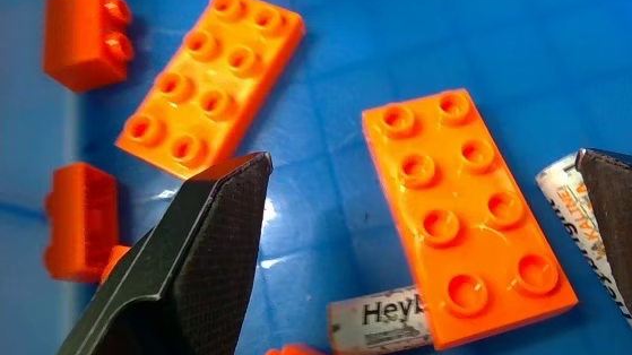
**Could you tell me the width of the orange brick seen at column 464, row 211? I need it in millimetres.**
32 mm

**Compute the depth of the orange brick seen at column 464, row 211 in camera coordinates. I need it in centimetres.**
11.0 cm

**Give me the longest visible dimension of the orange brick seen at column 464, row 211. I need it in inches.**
2.5 in

